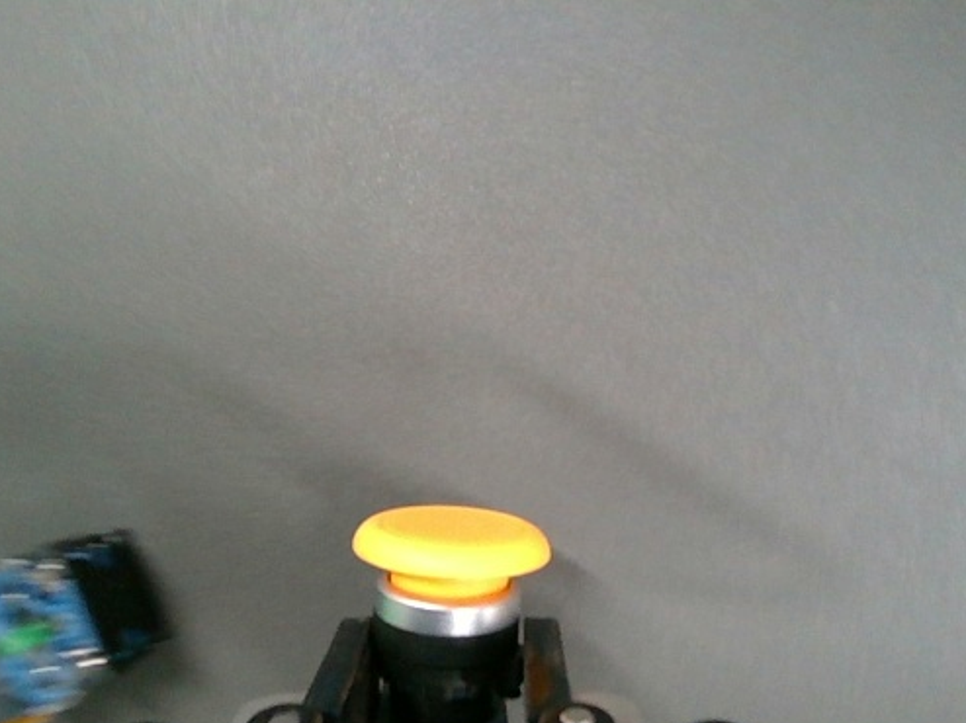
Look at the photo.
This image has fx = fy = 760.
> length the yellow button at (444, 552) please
About 38 mm
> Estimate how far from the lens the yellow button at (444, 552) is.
About 141 mm
